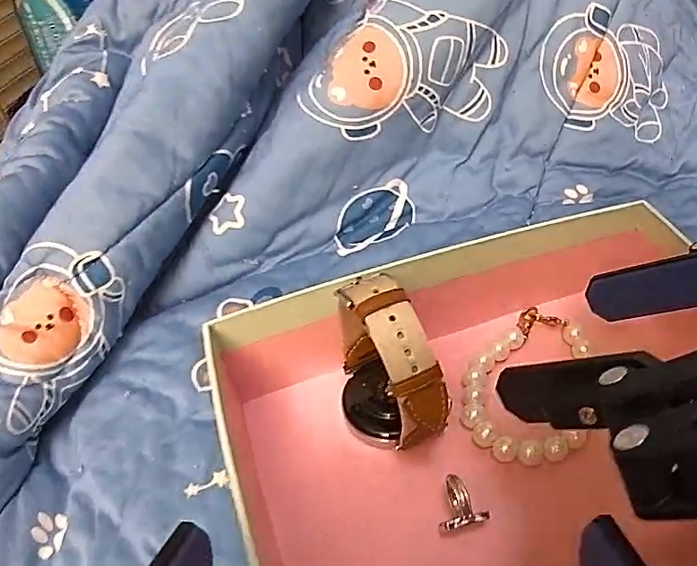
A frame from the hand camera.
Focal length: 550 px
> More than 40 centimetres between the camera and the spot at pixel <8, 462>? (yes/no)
No
